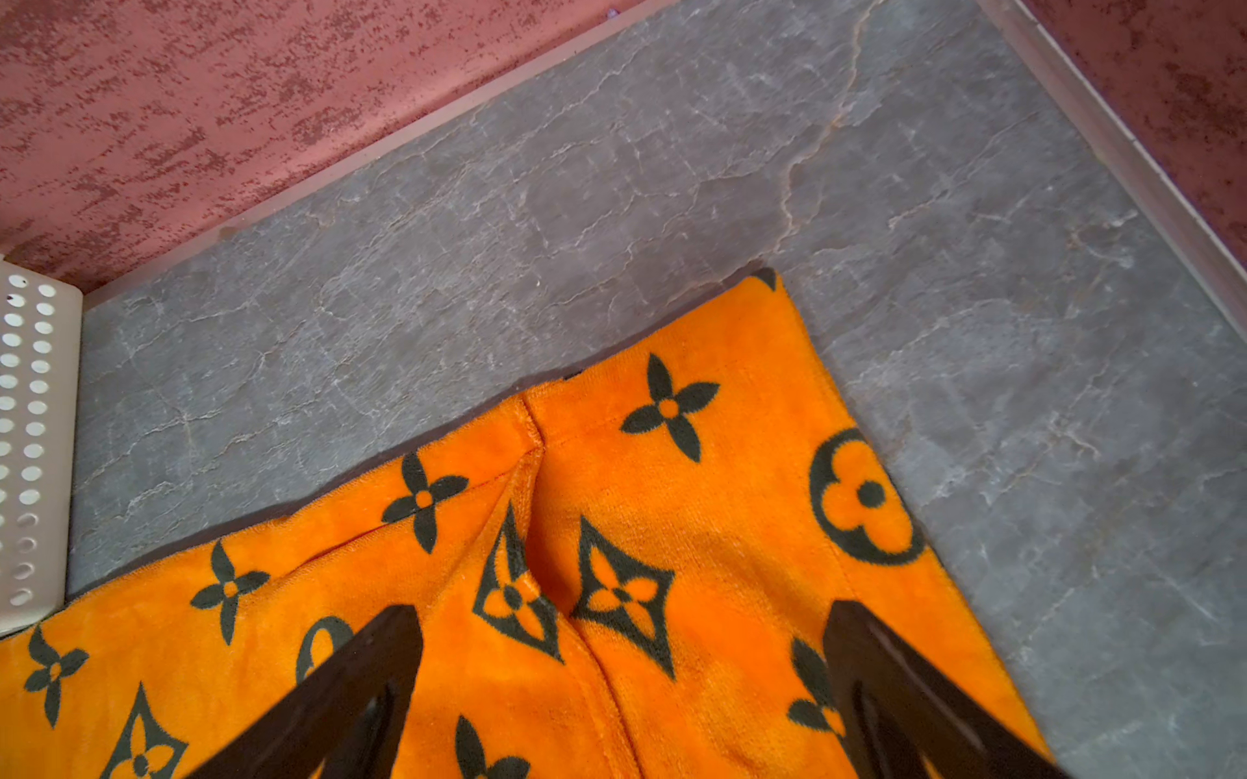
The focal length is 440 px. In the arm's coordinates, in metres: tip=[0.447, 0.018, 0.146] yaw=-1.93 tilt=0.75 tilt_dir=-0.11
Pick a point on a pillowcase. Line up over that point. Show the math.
Pillowcase: at (674, 513)
Spot straight below the gripper: (678, 564)
Offset right in the picture ≈ -0.001 m
Offset up in the picture ≈ 0.023 m
Picture right, in the arm's axes = (cos(yaw), sin(yaw)) = (cos(-1.93), sin(-1.93)) = (-0.352, -0.936)
Picture up, in the arm's axes = (-sin(yaw), cos(yaw)) = (0.936, -0.352)
Move = offset right × picture right + offset up × picture up = -0.001 × (-0.352, -0.936) + 0.023 × (0.936, -0.352) = (0.022, -0.007) m
New position = tip + move = (0.447, 0.018) + (0.022, -0.007) = (0.469, 0.011) m
Distance to move = √(0.022² + (-0.007)²) = 0.023 m
Already lined up (within 0.02 m)? 0.023 ≥ 0.02, so no
